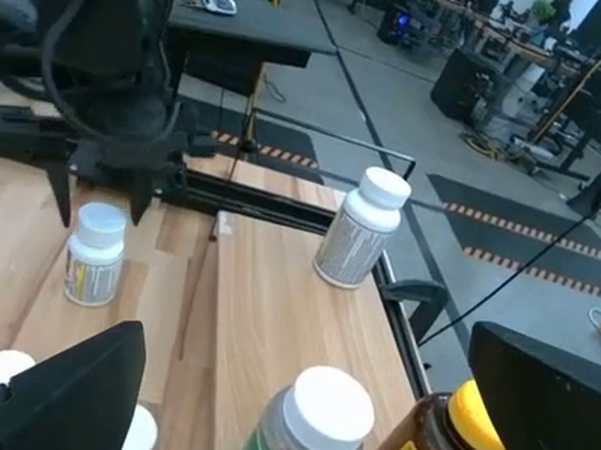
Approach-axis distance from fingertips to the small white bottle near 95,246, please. 32.6 centimeters
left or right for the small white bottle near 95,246 left
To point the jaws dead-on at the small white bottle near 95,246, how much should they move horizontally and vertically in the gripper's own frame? left: 16.8 centimeters, then down: 9.3 centimeters
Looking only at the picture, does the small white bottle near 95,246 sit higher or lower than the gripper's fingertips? higher
